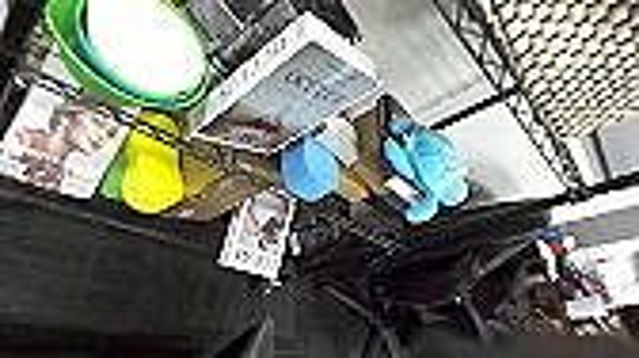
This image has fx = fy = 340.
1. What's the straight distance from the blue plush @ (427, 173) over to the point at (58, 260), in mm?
906 mm
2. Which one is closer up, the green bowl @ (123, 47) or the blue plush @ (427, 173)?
the green bowl
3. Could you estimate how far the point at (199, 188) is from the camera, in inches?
29.7 in
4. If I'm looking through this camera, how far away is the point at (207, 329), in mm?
1084 mm
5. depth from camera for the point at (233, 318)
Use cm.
117.2 cm
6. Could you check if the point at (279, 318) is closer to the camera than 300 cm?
yes
